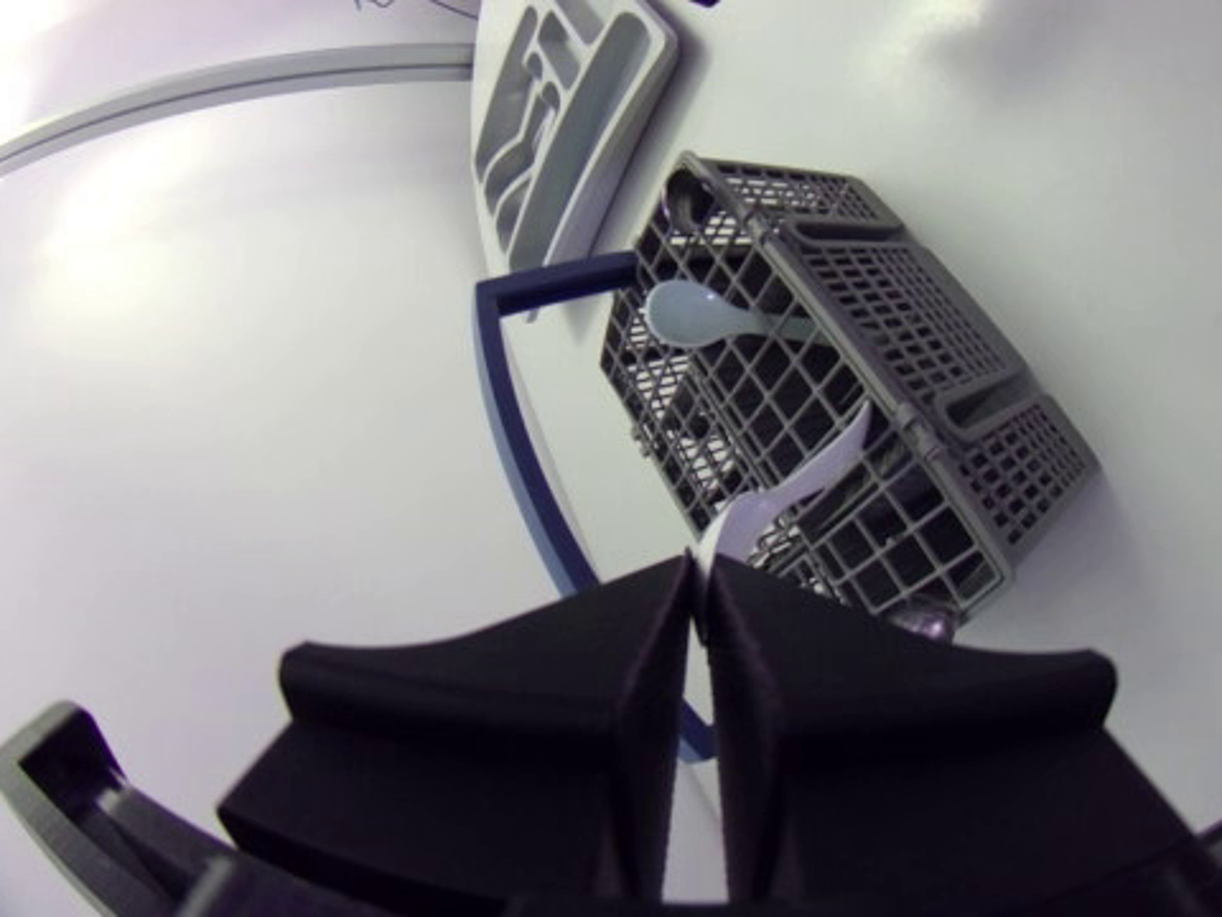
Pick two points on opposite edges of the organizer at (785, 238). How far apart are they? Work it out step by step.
Physical span ≈ 18.1 cm
Opposite edges: (688, 518), (948, 270)
Span in pixels = √((948 - 688)² + (518 - 270)²) = 359 px
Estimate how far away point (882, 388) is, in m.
0.181
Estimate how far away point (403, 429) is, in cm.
73.7
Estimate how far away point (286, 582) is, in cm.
56.8
